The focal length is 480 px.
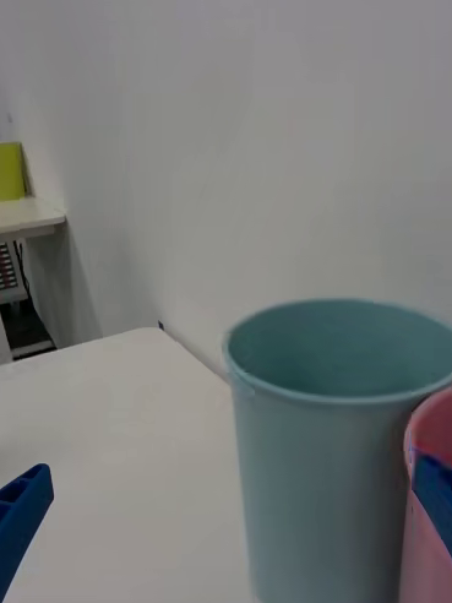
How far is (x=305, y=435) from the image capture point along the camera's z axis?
276 millimetres

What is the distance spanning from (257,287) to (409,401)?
350mm

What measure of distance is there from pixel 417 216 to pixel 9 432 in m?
0.57

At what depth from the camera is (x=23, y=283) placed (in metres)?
3.03

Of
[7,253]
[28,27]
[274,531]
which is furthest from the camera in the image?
[7,253]

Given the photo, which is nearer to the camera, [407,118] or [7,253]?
[407,118]

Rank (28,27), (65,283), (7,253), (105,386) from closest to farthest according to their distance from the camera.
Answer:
(105,386) → (28,27) → (65,283) → (7,253)

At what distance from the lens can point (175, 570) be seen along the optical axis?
0.41 m

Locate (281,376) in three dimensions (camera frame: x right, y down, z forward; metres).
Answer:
(0.047, 0.065, 0.410)

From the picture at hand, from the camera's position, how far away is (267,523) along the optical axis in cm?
32.9

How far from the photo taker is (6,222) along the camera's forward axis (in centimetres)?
153.4

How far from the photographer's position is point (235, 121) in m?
0.56

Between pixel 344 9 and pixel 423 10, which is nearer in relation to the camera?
pixel 423 10

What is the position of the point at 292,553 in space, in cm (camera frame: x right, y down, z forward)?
(4.6, 17.5, 32.1)

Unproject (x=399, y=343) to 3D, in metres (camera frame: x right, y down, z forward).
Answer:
(0.140, 0.034, 0.383)

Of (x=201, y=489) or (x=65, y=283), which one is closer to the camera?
(x=201, y=489)

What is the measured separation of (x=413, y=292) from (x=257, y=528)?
8.66 inches

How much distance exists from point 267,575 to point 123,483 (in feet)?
0.75

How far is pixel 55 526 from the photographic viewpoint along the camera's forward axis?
471 millimetres

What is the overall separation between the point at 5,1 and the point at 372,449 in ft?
5.88

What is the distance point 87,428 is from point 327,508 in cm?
42.5

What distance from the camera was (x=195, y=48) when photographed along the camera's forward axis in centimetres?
60.6

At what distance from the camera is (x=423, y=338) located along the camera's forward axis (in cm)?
36.5
